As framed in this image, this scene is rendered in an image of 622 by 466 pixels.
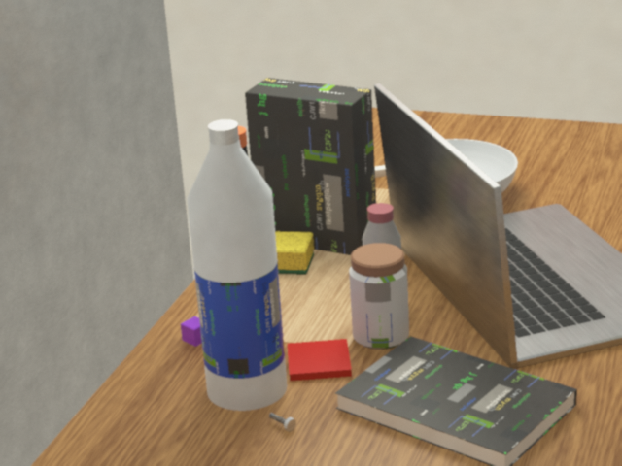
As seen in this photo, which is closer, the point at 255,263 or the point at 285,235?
the point at 255,263

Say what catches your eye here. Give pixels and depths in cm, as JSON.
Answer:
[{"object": "bolt", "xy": [287, 422], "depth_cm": 148.9}, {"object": "box", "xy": [315, 157], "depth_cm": 181.8}]

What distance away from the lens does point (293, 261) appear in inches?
71.24

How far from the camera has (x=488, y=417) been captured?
1.461 meters

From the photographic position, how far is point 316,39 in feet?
18.000

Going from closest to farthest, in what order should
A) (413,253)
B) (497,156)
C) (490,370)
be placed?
(490,370)
(413,253)
(497,156)

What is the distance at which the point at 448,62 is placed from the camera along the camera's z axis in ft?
16.903

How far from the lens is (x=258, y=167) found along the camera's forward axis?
186.5cm

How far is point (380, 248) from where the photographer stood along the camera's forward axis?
5.338ft

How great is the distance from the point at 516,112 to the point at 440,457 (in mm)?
3336

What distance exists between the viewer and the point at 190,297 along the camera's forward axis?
70.05 inches

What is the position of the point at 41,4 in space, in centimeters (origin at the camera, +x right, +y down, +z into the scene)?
(-38.0, -32.2, 202.2)

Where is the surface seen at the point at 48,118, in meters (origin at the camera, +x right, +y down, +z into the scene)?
(-0.379, -0.165, 2.069)

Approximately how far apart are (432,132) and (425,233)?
167 millimetres

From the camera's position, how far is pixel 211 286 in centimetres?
148.1

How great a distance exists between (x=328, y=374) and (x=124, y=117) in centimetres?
85.4

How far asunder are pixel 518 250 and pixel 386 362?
1.059 ft
